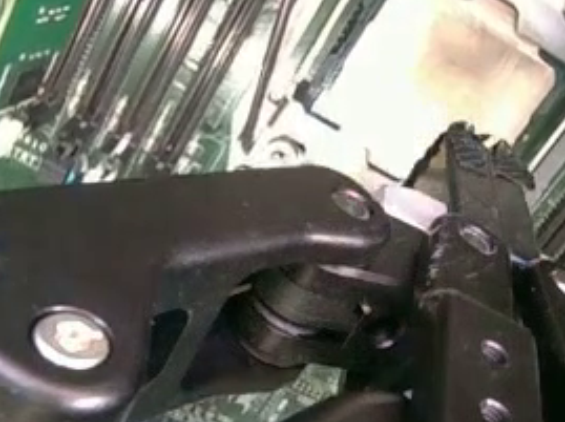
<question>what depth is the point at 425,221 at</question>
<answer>About 13 centimetres</answer>
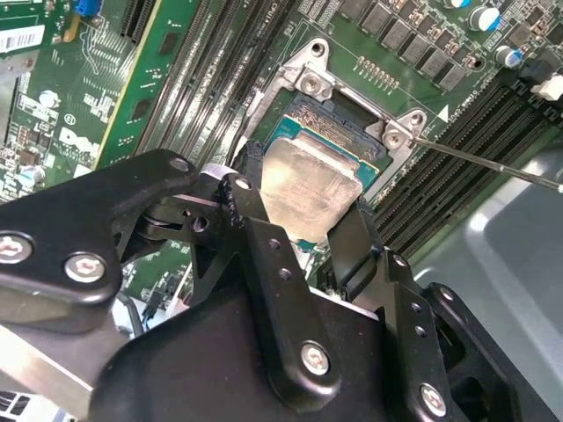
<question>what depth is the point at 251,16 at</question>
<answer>About 14 centimetres</answer>
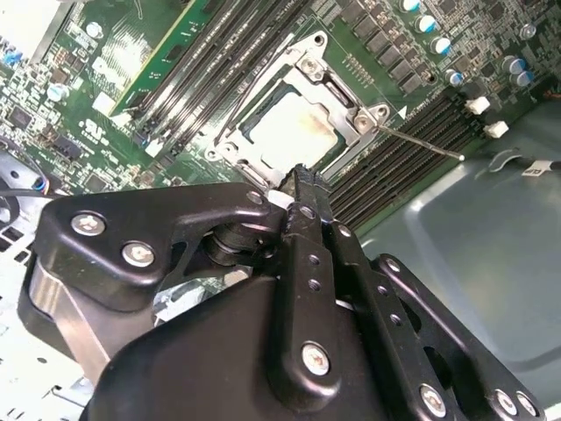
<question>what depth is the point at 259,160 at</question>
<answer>About 22 centimetres</answer>
